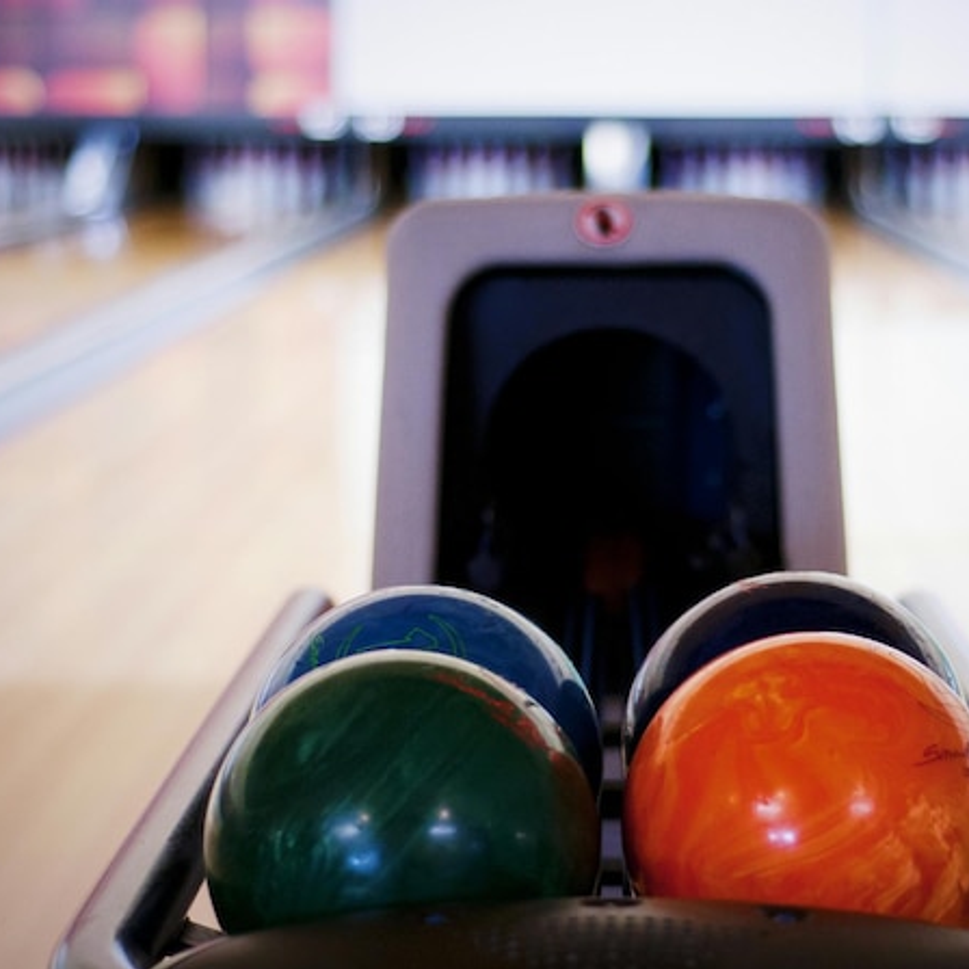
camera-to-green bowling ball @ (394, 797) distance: 4.2 ft.
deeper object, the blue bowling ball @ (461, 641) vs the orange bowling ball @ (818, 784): The blue bowling ball.
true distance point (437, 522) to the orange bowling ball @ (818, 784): 2.4 ft.
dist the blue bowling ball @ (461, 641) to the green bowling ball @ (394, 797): 0.8 ft.
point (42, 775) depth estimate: 7.1 ft.
